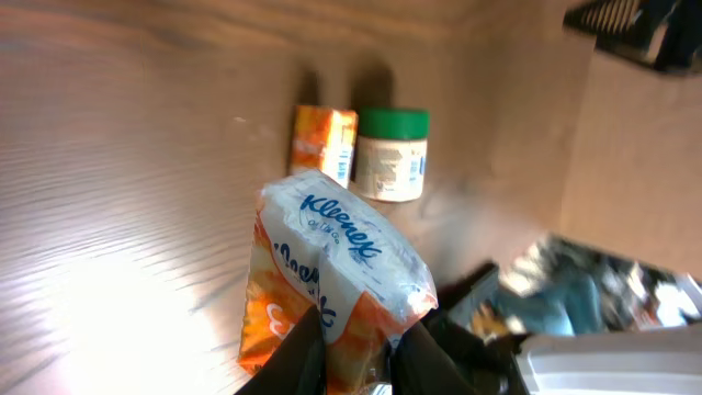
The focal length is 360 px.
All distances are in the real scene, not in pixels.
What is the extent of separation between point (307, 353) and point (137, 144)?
0.22m

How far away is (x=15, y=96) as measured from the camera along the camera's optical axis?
18.6 centimetres

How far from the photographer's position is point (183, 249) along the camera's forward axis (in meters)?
0.27

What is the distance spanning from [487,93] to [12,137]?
503 millimetres

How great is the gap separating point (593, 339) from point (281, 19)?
44.4 centimetres

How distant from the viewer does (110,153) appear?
0.724ft

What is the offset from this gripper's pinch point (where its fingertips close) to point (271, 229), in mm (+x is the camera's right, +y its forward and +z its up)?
(-21, 2, 25)

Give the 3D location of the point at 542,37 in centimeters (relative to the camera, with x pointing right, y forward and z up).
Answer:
(30.7, 57.6, 26.1)

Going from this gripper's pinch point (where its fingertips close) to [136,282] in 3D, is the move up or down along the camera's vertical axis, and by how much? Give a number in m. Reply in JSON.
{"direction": "down", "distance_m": 0.027}

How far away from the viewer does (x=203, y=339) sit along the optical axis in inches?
11.81

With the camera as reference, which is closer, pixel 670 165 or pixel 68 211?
pixel 68 211

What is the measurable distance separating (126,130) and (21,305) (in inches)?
4.77

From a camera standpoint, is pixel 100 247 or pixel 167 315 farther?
pixel 167 315

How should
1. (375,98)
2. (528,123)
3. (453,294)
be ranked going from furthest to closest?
(528,123)
(453,294)
(375,98)

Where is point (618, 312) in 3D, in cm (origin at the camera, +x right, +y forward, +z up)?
(145.4, 193.9, -62.9)

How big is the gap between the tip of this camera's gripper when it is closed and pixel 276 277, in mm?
24

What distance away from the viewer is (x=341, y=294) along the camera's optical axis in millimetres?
80

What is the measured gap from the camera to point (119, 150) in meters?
0.22

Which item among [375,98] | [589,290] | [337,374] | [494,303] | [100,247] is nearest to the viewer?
[337,374]

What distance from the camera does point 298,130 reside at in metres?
0.30

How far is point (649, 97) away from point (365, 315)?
0.88 m

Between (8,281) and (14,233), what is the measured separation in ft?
0.10

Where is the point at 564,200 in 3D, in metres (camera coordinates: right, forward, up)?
(0.514, 0.865, -0.006)

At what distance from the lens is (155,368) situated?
0.28m

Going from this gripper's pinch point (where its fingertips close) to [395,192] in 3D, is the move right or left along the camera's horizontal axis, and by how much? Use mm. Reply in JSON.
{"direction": "right", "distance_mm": 39}

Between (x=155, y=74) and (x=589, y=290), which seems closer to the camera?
(x=155, y=74)

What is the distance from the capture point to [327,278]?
0.08m
